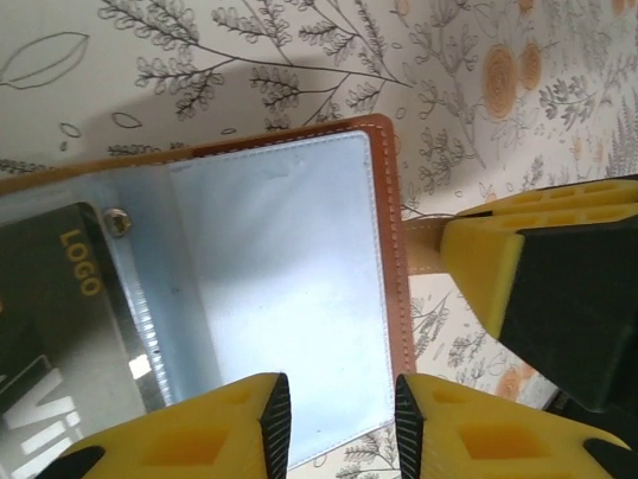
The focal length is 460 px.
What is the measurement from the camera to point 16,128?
100mm

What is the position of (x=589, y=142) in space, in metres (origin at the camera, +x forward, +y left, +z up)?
(0.355, -0.215, 0.077)

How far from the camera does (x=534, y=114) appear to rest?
0.276 meters

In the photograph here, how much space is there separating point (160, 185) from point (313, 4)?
86 millimetres

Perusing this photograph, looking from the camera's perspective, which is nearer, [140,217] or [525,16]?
[140,217]

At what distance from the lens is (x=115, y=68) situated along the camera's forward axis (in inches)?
4.38

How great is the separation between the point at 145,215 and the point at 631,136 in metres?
0.490

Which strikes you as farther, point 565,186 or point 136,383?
point 565,186

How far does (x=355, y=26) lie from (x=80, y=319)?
0.424 feet

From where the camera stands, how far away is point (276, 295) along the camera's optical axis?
12.2 cm

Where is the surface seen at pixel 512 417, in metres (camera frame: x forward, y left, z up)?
(0.070, -0.030, -0.027)

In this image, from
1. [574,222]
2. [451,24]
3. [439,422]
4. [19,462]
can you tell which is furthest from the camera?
[451,24]

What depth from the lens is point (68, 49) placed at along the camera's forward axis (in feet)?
0.341

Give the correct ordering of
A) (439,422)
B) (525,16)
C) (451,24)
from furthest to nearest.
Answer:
(525,16) → (451,24) → (439,422)

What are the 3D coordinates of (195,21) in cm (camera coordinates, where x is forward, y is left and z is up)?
(12.3, 3.3, 5.8)

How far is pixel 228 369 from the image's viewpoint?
12.2 cm

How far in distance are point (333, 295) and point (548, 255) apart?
0.060 meters

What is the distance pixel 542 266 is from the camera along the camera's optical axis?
0.410 ft

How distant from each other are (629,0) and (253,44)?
40.4 cm

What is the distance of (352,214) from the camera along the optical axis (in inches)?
4.94

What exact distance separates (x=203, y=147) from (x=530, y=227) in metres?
0.097

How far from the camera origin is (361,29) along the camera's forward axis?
16.5 centimetres

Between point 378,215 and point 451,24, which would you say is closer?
point 378,215
